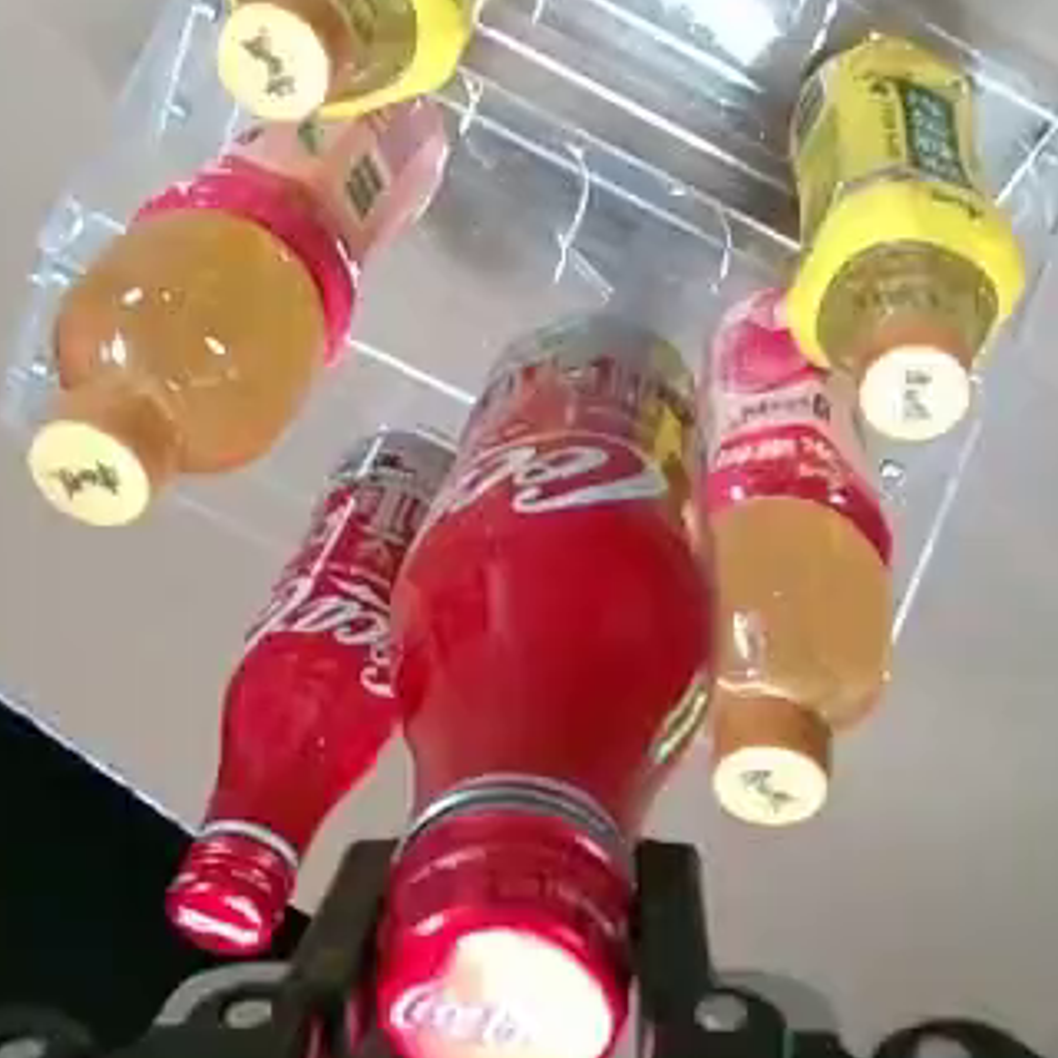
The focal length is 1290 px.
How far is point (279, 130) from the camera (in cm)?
38.1
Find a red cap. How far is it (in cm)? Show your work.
Pixel: (504, 983)
Opposite edges: (381, 953), (626, 961)
Size in the image = √((626 − 381)² + (961 − 953)²) = 245 px
Actual size ≈ 2.4 cm
Depth = focal length × actual size ÷ size in the image = 1290 × 2.4 ÷ 245 = 12.6 cm
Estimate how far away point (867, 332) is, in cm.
35.0
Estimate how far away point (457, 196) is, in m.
0.56
